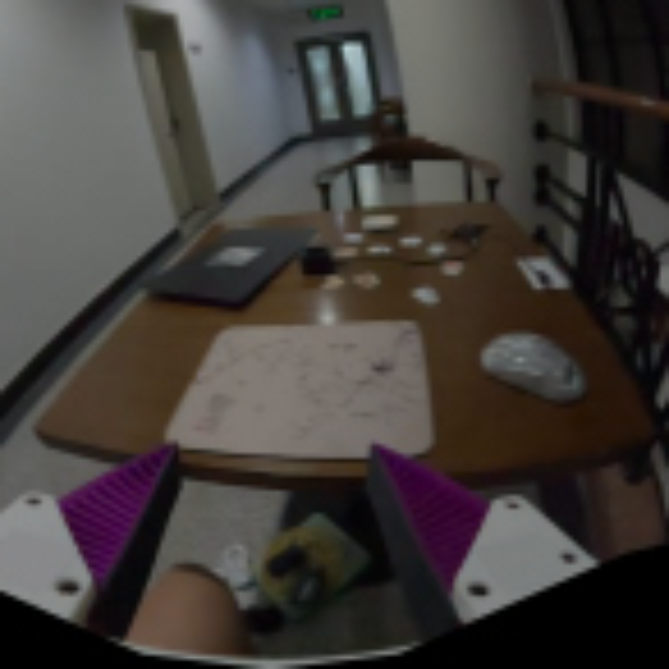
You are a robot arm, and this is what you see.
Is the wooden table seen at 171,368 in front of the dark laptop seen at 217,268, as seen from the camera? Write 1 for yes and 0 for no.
1
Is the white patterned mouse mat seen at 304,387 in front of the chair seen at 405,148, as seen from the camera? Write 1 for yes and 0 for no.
1
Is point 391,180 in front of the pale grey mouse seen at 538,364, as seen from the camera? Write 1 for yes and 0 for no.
0
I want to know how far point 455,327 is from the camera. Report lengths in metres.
Around 0.495 m
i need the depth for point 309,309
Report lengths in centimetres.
Around 56.9 cm
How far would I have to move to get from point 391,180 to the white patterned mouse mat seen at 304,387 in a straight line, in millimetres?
Around 4181 mm
